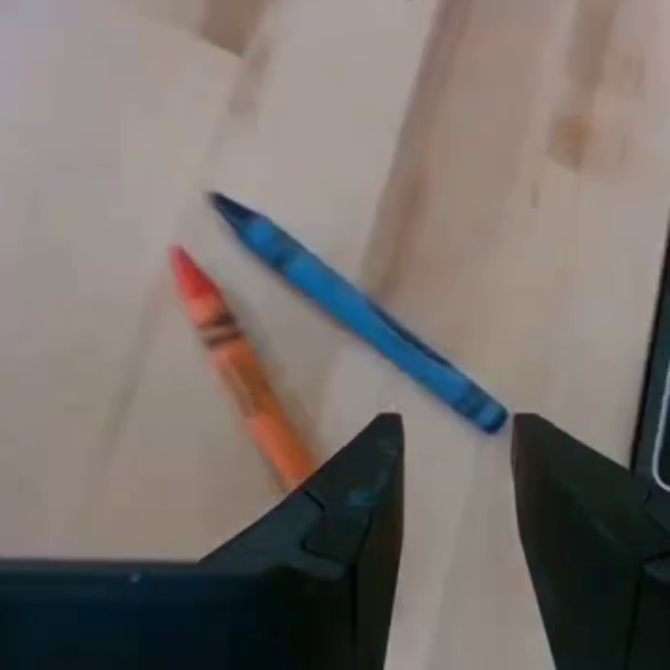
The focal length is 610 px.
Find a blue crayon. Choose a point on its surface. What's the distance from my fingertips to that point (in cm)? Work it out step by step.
Where the fingertips would meet: at (465, 445), depth ≈ 11.0 cm
Blue crayon: at (313, 278), depth ≈ 14.4 cm
Forward = object depth - fingertip depth = 14.4 - 11.0 = 3.4 cm
Right of the fingertips ≈ -3.3 cm
Down from the fingertips ≈ -3.4 cm
Total distance = sqrt(forward^2 + right^2 + down^2) = sqrt(3.4^2 + (-3.3)^2 + (-3.4)^2) = 5.8 cm
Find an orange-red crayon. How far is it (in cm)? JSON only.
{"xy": [233, 354], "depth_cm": 13.6}
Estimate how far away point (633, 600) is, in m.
0.061
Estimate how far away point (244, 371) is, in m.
0.136
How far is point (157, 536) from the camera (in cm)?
13.0
